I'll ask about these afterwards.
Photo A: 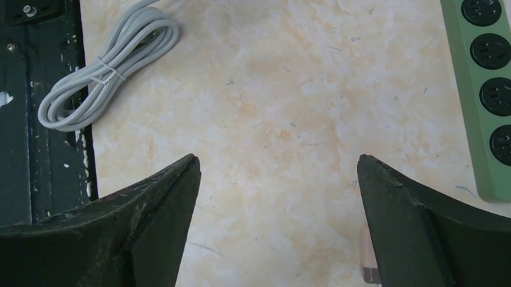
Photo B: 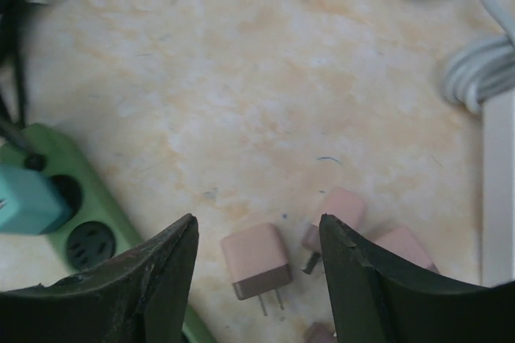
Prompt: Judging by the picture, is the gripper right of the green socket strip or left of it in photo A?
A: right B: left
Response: B: left

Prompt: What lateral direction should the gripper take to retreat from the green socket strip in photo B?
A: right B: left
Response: A: right

